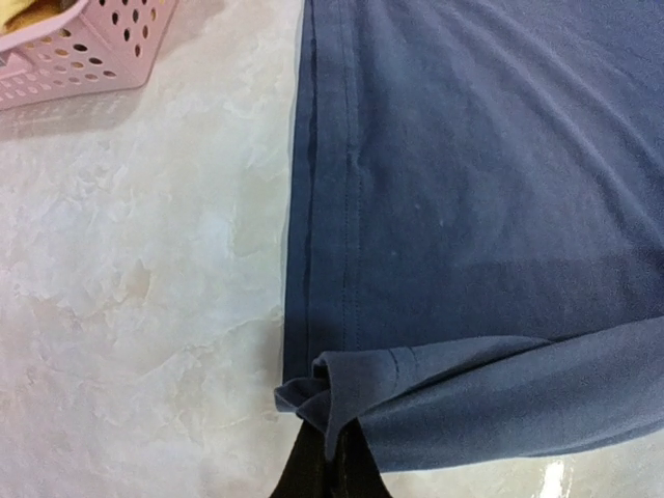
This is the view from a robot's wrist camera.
Comparing point (151, 261) with point (500, 448), the object at greater depth is point (151, 261).
Point (535, 451) and point (67, 128) differ in depth, and the closer of them is point (535, 451).
Relative to the camera, point (359, 18) sits at a depth of 0.189 m.
The estimated depth of point (177, 145) from the camera is 0.181 m.
Measured from the camera, point (51, 277) is 0.172 m away.
Point (67, 128) and point (359, 18) sit about 0.206 m from each other.
